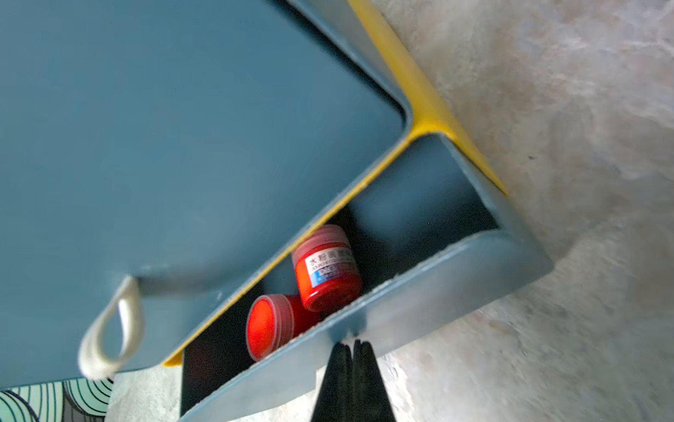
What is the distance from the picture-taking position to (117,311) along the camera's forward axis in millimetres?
74

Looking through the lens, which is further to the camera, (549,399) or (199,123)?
(549,399)

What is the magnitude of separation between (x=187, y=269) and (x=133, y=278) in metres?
0.012

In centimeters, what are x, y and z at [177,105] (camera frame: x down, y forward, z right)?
(-1.6, 4.4, -2.5)

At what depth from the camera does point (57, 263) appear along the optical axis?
0.064 metres

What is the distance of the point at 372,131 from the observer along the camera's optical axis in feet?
0.177

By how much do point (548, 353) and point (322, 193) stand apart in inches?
3.91

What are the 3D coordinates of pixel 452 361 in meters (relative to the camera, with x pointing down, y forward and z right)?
(0.060, 0.121, 0.050)

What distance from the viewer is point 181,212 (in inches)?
2.35

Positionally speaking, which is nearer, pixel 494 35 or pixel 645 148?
pixel 645 148

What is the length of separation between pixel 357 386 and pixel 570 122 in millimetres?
119

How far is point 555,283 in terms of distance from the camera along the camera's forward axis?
0.101 meters

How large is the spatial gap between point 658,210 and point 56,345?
0.653ft

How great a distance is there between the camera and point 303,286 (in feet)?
0.445

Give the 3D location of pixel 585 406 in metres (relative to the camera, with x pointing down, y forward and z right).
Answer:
(0.058, 0.090, 0.080)

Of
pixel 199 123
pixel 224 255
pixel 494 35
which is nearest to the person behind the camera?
pixel 199 123

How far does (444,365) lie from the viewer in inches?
4.82

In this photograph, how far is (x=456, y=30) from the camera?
152mm

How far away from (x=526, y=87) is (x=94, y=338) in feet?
0.556

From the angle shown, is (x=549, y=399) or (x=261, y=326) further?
(x=261, y=326)

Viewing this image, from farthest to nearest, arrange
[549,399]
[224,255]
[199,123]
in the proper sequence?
1. [549,399]
2. [224,255]
3. [199,123]

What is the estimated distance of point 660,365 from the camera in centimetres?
8.0

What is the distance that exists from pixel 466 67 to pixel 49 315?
0.188 meters
